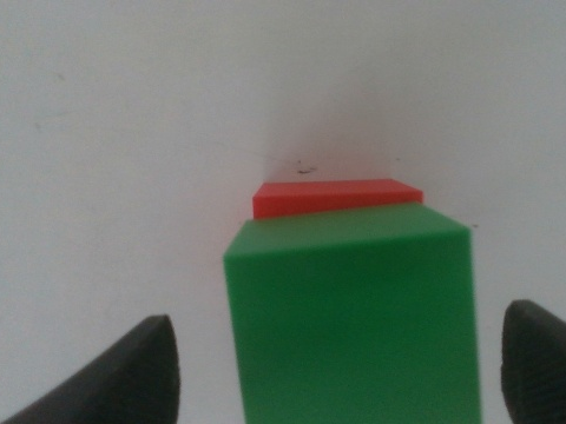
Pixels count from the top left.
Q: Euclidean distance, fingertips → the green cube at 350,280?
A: 1.4 centimetres
